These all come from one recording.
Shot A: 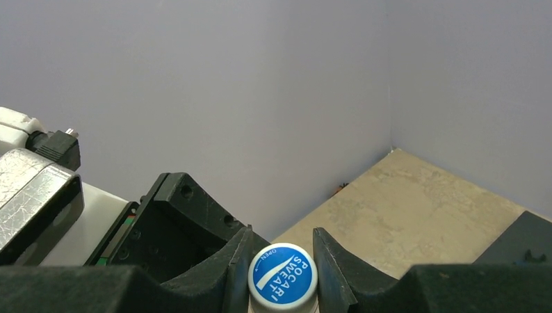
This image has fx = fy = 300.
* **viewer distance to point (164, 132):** 55.2 centimetres.
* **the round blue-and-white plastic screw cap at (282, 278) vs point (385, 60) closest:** The round blue-and-white plastic screw cap at (282, 278).
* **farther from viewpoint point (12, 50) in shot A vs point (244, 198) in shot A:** Point (244, 198) in shot A.
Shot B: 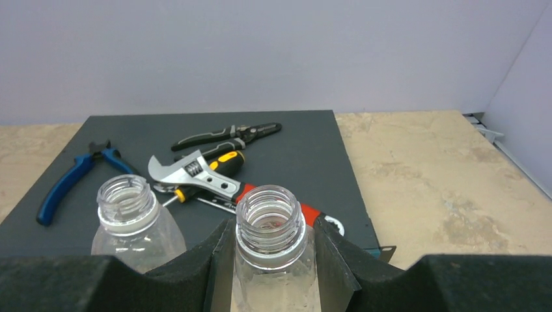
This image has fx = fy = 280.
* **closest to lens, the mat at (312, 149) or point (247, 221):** Point (247, 221).
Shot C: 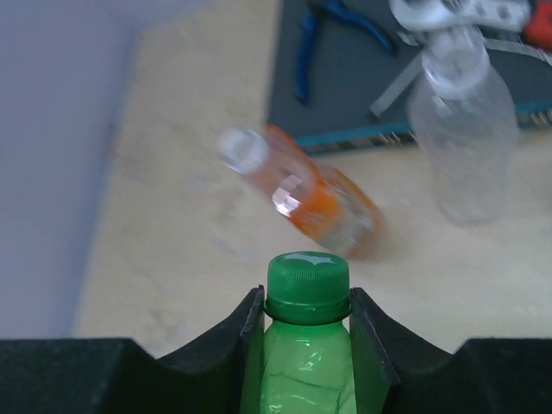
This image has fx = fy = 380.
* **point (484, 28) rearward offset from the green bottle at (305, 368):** 20.1 centimetres.
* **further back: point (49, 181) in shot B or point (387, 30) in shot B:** Point (387, 30) in shot B.
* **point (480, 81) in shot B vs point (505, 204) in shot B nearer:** Point (505, 204) in shot B.
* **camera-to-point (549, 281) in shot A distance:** 3.1 centimetres.
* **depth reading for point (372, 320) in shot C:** 10.2 centimetres.
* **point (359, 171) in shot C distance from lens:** 41.9 centimetres.
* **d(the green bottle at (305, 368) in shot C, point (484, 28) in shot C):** 34.5 centimetres.
